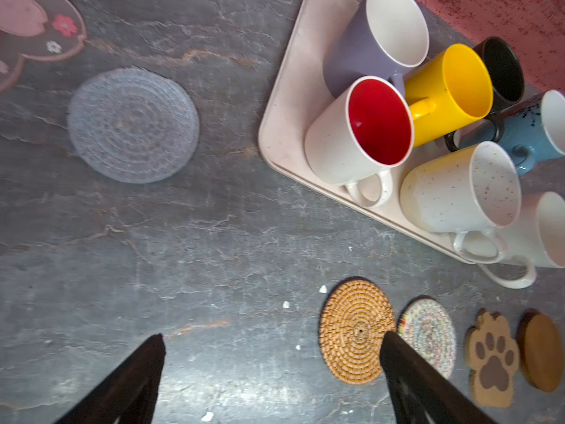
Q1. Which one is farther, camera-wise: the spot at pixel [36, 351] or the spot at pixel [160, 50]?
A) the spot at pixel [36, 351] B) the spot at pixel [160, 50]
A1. B) the spot at pixel [160, 50]

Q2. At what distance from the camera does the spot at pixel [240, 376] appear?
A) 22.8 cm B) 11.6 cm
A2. A) 22.8 cm

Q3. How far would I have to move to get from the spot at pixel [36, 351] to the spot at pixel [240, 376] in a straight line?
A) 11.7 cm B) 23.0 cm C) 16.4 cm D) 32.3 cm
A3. C) 16.4 cm

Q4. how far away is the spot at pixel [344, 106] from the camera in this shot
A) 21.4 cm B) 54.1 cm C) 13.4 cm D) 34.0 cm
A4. A) 21.4 cm

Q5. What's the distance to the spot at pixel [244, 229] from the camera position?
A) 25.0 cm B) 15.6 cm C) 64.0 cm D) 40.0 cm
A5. A) 25.0 cm

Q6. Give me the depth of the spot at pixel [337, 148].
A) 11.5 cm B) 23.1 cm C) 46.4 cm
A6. B) 23.1 cm

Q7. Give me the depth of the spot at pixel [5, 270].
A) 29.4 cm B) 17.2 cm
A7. B) 17.2 cm

